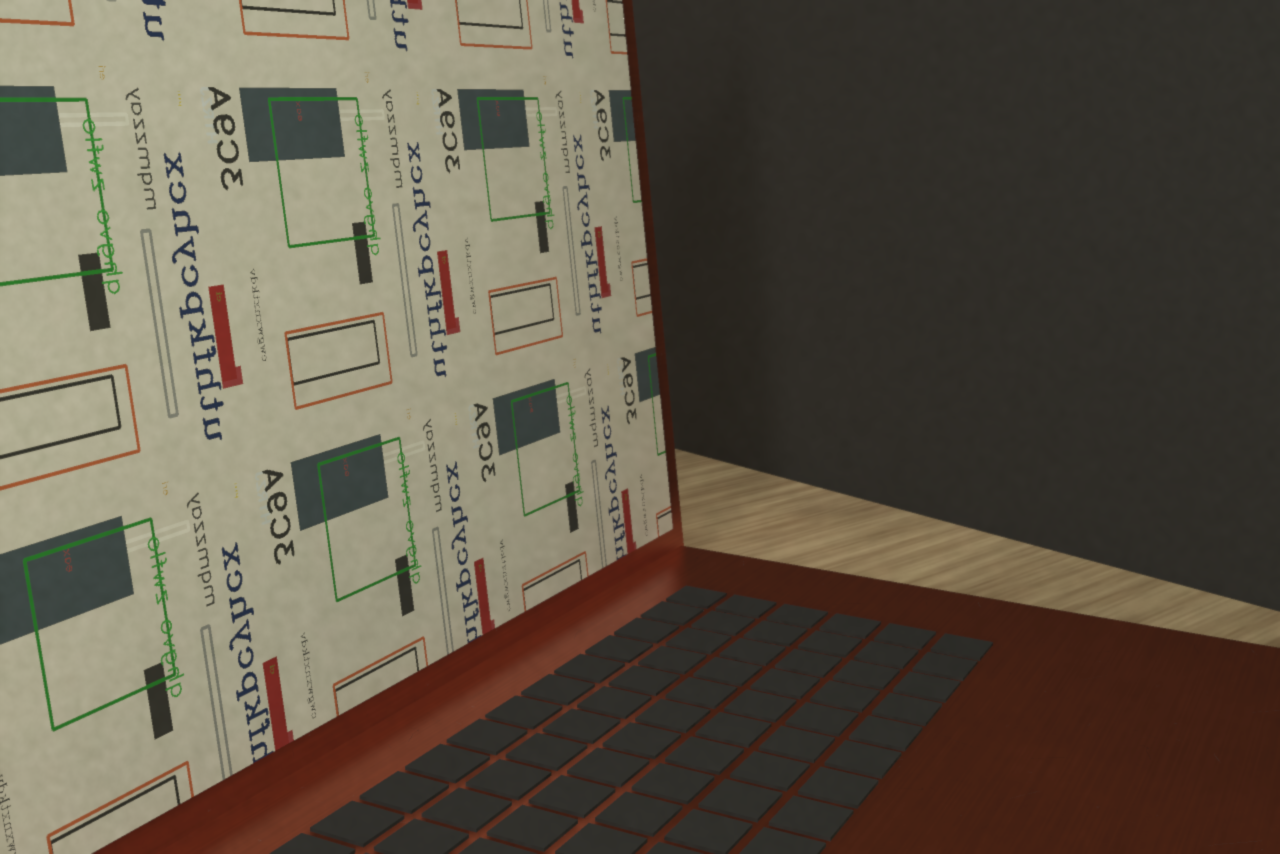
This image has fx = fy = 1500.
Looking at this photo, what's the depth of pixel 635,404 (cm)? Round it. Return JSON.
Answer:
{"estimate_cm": 56}
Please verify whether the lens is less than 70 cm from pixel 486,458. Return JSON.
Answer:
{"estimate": true}
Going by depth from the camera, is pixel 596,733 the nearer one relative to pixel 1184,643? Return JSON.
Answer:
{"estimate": true}
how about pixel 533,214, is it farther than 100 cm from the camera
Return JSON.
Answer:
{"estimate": false}
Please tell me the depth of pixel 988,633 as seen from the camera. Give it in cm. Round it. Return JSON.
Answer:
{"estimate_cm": 50}
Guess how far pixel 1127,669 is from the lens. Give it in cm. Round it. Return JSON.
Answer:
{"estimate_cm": 47}
